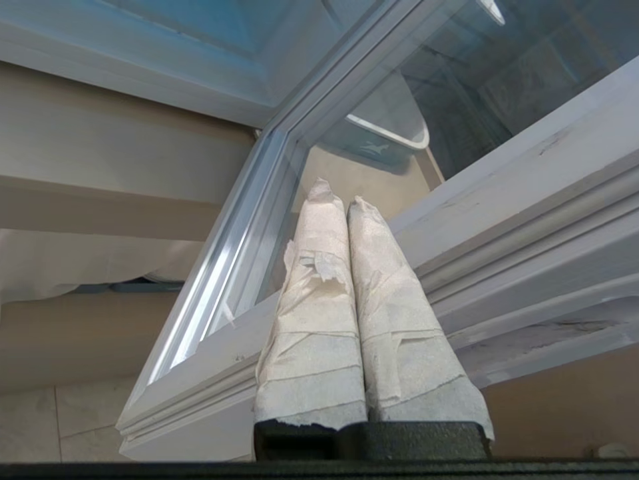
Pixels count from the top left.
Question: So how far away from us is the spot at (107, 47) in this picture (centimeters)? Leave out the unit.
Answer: 36.7

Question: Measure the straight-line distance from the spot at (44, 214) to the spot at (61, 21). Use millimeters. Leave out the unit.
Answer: 164

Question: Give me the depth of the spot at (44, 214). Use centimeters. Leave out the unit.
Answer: 38.1

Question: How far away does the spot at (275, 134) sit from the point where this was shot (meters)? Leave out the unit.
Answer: 0.480

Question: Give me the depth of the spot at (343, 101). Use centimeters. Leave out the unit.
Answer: 45.5

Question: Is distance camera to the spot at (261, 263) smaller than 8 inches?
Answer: No

